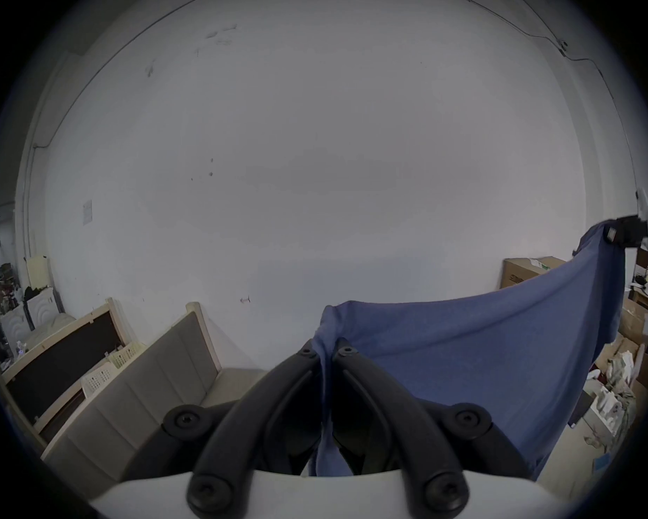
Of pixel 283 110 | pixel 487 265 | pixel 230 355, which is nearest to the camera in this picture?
pixel 283 110

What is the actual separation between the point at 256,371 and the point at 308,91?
128.9 cm

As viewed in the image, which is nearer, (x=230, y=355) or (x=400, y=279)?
(x=400, y=279)

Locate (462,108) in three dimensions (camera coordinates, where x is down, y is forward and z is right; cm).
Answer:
(-69.2, 58.3, 63.4)

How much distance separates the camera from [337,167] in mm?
677

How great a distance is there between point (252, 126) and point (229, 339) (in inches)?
37.79

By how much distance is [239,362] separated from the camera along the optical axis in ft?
2.914

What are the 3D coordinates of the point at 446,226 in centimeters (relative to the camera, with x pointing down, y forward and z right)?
(-13.7, 71.5, 50.4)

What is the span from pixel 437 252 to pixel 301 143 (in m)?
0.691

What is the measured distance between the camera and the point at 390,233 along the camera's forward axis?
72.9cm

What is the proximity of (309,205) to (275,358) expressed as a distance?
0.719 meters

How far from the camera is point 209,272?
780 millimetres

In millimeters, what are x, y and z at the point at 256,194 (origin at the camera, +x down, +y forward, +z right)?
(-248, 704, -258)

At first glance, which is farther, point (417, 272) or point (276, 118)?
point (417, 272)

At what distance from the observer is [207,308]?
2.696ft

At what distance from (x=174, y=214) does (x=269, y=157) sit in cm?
50.7

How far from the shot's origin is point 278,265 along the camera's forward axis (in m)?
0.765

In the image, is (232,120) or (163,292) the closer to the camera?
(232,120)

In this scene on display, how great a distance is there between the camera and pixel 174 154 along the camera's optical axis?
656 mm

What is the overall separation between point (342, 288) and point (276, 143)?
621 mm

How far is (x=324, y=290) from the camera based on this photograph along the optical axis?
0.785 m

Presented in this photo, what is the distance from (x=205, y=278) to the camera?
788 mm

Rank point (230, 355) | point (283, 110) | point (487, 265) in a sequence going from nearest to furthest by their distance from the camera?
1. point (283, 110)
2. point (487, 265)
3. point (230, 355)
